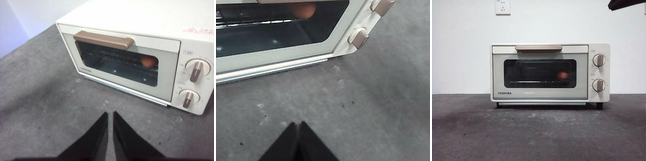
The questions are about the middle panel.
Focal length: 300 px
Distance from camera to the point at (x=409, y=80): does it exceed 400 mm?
yes
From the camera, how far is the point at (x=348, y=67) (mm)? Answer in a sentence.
The point at (x=348, y=67) lies at roughly 596 mm from the camera.
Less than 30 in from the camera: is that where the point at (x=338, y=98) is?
yes
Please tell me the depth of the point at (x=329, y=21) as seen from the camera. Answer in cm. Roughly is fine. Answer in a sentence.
The estimated depth of the point at (x=329, y=21) from the camera is 45 cm.
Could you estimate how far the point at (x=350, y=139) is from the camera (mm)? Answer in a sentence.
From where the picture was taken, the point at (x=350, y=139) is about 480 mm away.
